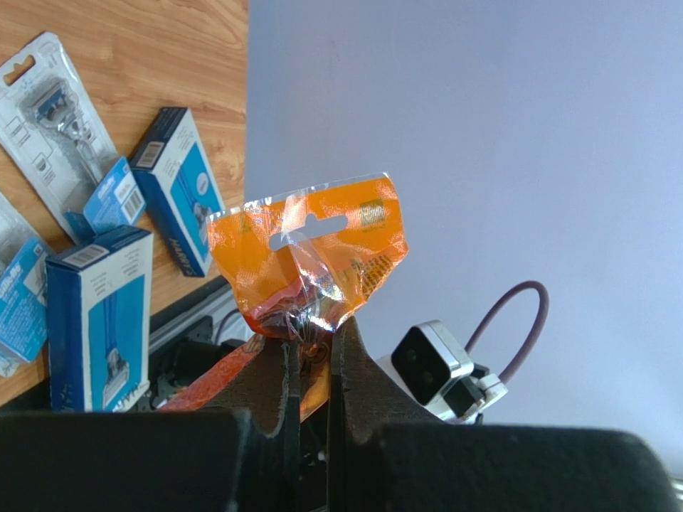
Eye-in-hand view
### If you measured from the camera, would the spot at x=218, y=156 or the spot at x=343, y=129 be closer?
the spot at x=218, y=156

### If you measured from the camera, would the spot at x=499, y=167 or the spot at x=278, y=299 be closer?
the spot at x=278, y=299

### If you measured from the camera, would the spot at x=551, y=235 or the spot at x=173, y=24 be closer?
the spot at x=173, y=24

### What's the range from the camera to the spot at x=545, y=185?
approx. 0.773m

